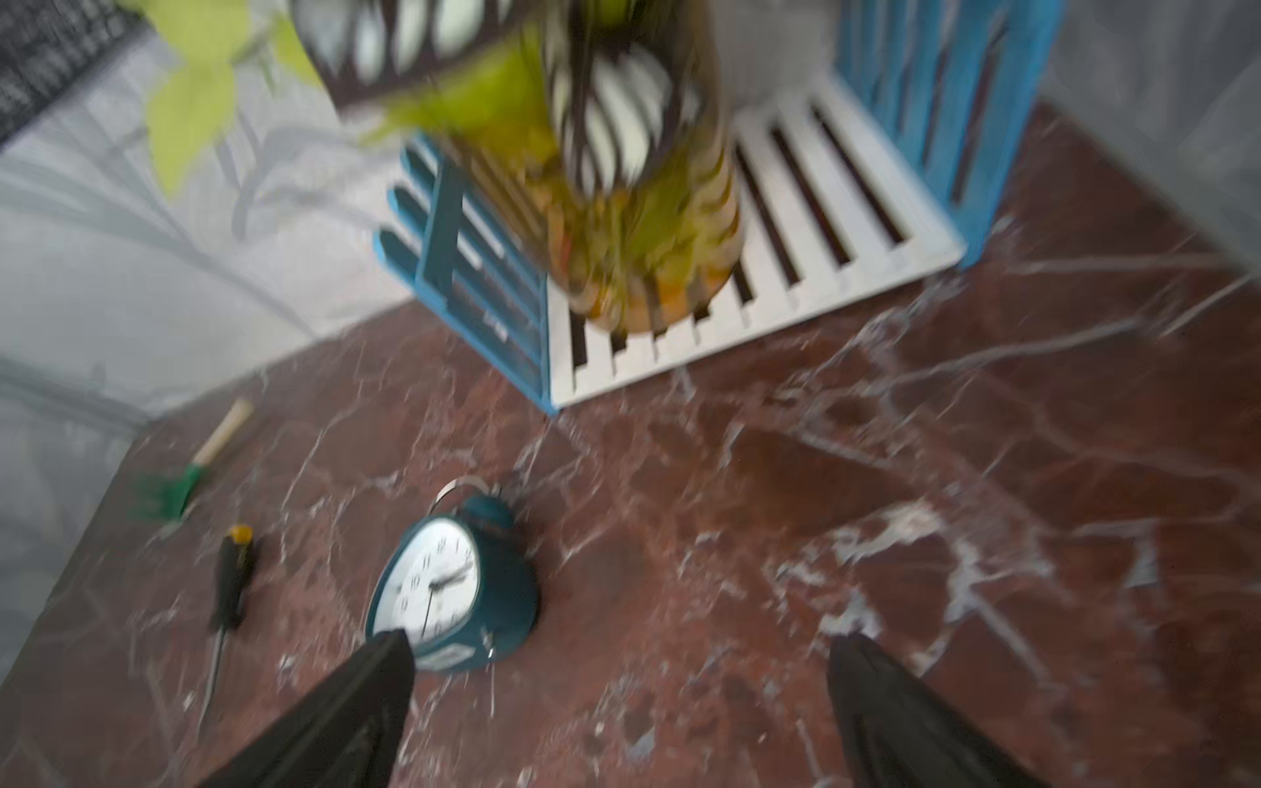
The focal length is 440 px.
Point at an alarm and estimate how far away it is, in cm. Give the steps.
Position in the image: (457, 589)
Endpoints: (401, 542), (532, 627)
Span in the image = sqrt((532 - 401)^2 + (627 - 542)^2) = 156 px
Real span: about 9.7 cm
Distance = focal length * real span / span in the image = 440 * 9.7 / 156 = 27.4 cm
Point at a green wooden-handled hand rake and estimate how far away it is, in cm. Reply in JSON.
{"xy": [164, 494], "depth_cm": 52.2}
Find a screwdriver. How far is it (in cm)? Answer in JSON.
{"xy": [238, 543], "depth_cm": 41.0}
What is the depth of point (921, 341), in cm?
25.8
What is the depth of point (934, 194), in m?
0.274
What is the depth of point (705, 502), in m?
0.269
